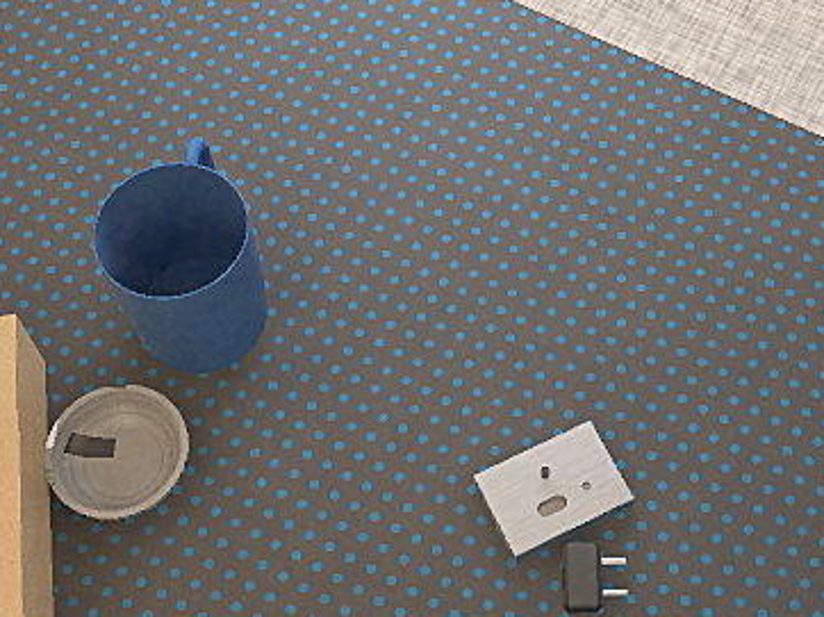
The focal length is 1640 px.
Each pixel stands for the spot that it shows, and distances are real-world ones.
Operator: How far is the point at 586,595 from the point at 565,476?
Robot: 7.4 centimetres
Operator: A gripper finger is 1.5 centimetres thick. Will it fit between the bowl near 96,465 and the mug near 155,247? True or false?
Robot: True
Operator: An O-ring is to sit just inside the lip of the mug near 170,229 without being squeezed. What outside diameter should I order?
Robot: 9.0 centimetres
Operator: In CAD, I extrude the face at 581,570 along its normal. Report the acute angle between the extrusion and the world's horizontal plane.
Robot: 90°
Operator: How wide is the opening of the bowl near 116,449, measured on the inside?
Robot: 7.8 centimetres
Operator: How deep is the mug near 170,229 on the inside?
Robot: 11.0 centimetres
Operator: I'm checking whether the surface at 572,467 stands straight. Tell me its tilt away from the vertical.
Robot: 90°
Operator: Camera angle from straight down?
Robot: 27°
